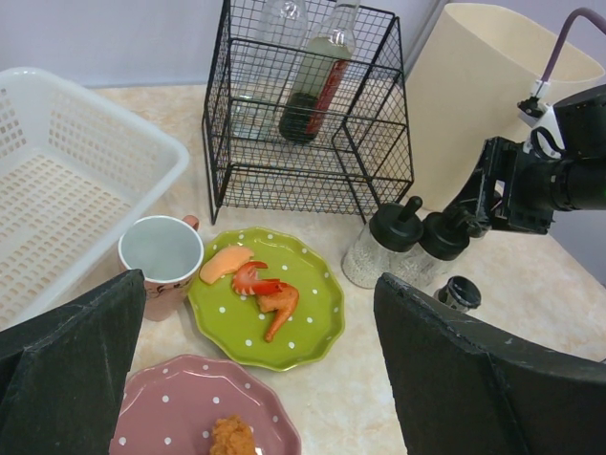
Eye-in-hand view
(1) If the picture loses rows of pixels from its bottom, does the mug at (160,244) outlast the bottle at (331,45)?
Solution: no
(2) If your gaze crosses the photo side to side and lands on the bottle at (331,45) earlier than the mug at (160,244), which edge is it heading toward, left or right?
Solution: left
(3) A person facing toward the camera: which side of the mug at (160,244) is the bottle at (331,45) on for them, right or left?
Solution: left
